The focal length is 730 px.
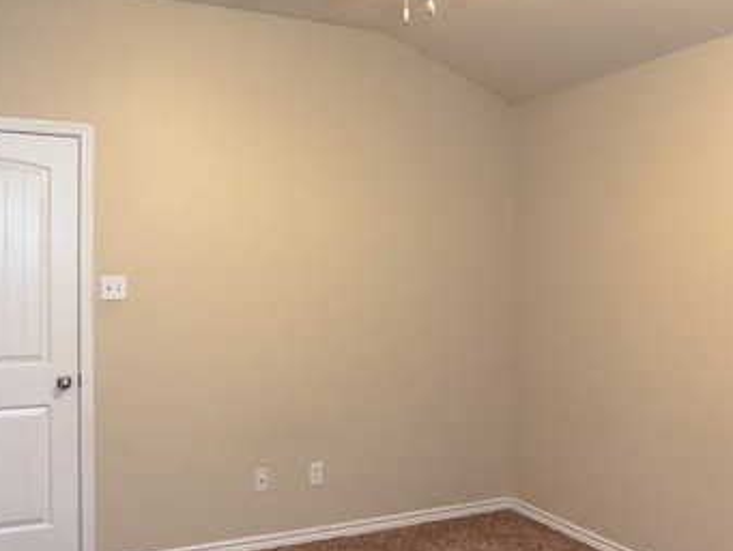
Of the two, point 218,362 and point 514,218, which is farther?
point 514,218

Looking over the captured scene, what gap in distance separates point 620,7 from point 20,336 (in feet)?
9.77

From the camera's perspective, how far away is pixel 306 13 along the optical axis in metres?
3.69

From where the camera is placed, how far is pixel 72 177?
3.27 metres

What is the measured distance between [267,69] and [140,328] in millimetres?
1436

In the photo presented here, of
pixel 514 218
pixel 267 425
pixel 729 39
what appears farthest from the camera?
pixel 514 218

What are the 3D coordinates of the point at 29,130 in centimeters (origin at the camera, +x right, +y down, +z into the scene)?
(-150, -65, 317)

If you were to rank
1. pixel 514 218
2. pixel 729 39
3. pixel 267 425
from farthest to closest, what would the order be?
1. pixel 514 218
2. pixel 267 425
3. pixel 729 39

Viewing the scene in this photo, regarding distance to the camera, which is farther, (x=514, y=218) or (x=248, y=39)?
(x=514, y=218)

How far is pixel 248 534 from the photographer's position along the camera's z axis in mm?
3675

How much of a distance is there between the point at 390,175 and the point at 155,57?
137cm

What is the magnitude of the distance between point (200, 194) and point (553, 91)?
2.01 meters

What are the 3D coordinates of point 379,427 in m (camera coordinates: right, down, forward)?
(0.06, 0.82, 4.01)

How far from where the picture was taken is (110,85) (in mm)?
3343

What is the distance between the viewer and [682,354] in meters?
3.37

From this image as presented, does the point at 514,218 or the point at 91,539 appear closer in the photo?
the point at 91,539

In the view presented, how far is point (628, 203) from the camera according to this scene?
11.9 feet

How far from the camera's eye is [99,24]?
3312 millimetres

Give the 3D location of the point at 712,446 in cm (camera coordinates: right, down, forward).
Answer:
(148, 73, 325)

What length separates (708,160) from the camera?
10.7 feet

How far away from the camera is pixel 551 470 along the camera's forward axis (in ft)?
13.5

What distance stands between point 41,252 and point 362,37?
1985 mm

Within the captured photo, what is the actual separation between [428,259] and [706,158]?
1495 mm
